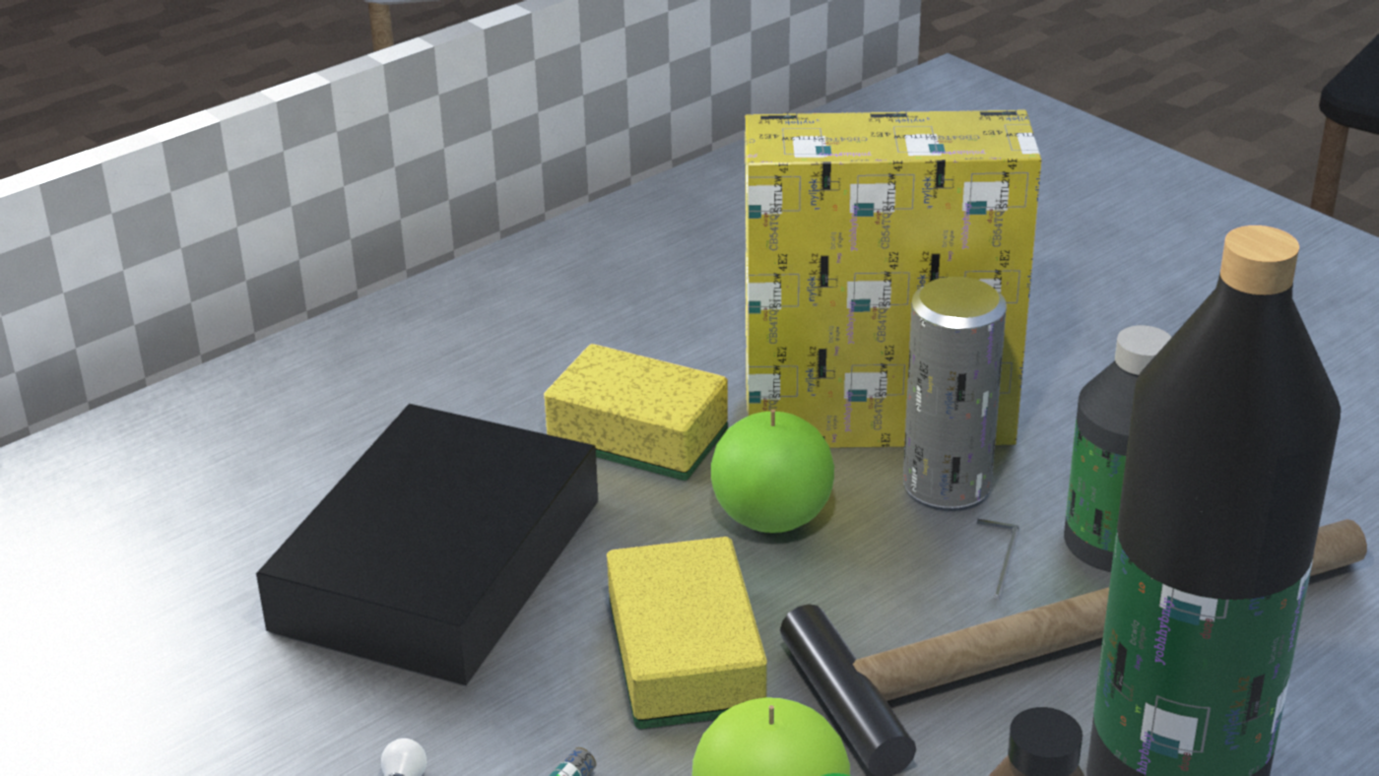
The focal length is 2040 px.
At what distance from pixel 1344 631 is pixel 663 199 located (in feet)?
2.05

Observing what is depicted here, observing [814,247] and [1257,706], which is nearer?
[1257,706]

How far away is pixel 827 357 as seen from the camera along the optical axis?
1223 millimetres

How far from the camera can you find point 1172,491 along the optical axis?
0.88 m

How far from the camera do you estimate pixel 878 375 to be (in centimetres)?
123.1

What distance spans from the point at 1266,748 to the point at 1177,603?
0.363ft

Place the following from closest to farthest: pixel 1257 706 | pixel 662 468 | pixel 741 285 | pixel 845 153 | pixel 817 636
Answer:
pixel 1257 706, pixel 817 636, pixel 845 153, pixel 662 468, pixel 741 285

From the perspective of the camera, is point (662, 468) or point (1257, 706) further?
point (662, 468)

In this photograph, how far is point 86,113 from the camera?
341.3 centimetres

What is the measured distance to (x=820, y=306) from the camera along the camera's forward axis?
1.20m

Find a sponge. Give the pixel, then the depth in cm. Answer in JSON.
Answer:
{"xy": [639, 410], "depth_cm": 123.0}

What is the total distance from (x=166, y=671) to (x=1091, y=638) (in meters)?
0.50

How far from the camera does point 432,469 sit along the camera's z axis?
1178 millimetres

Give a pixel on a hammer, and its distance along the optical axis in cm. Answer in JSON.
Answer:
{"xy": [963, 655], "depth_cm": 107.0}

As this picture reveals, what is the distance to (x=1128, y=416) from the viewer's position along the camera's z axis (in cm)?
110.4

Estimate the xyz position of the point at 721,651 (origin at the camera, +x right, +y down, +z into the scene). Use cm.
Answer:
(1.7, 13.6, 105.3)

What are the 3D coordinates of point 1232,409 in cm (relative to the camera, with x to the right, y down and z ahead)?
(22.8, 0.9, 85.4)

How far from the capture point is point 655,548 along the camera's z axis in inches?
44.28

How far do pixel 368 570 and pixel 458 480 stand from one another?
91 mm
